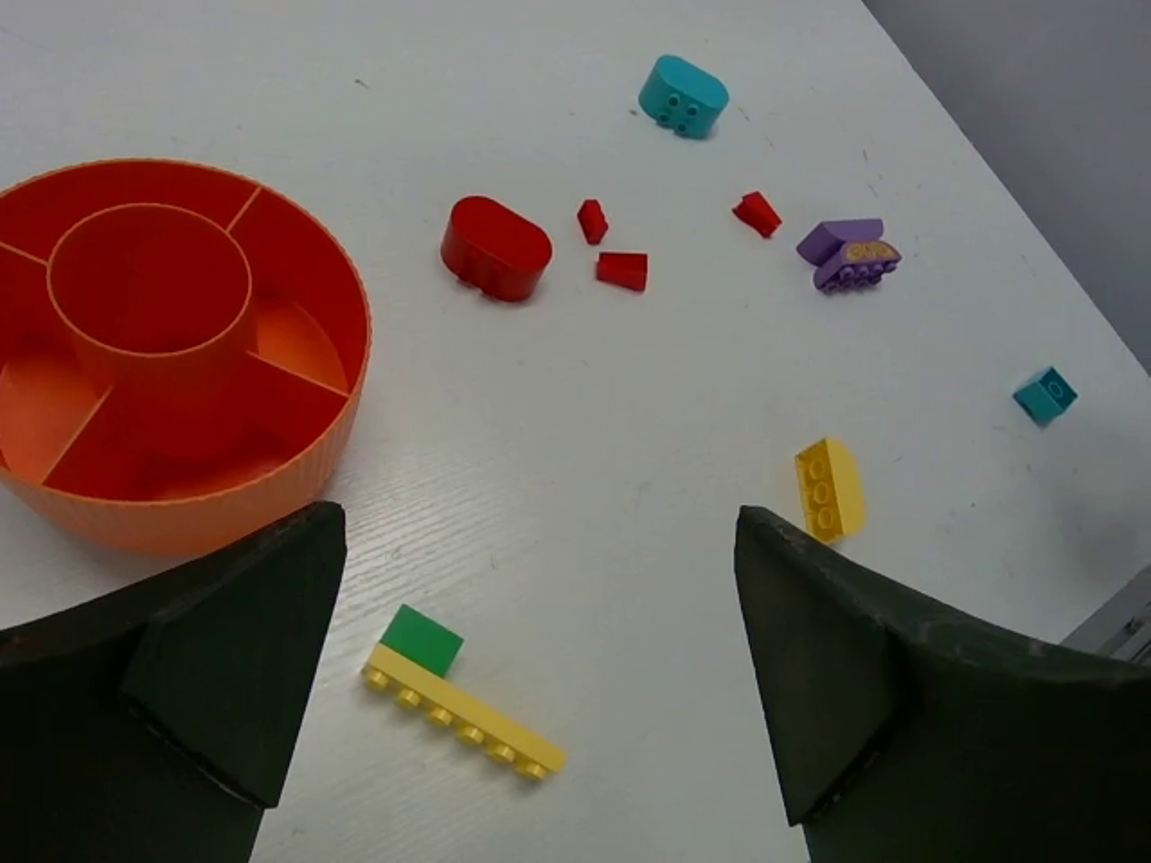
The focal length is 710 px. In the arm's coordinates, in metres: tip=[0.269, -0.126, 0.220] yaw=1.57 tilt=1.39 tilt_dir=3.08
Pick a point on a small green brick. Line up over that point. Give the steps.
Small green brick: pixel (414, 633)
Spot straight below the gripper: (404, 664)
Gap right in the picture: about 0.003 m
Gap up in the picture: about 0.013 m
Picture right, in the arm's axes = (cos(yaw), sin(yaw)) = (cos(1.57), sin(1.57)) = (0.001, 1.000)
Picture up, in the arm's axes = (-sin(yaw), cos(yaw)) = (-1.000, 0.001)
Move = gap right * picture right + gap up * picture up = 0.003 * (0.001, 1.000) + 0.013 * (-1.000, 0.001) = (-0.013, 0.003) m
Goal = tip + move = (0.269, -0.126) + (-0.013, 0.003) = (0.256, -0.123) m
Length of the move = sqrt((-0.013)^2 + 0.003^2) = 0.013 m
Already lined up (within 0.02 m)? 0.013 < 0.02, so yes
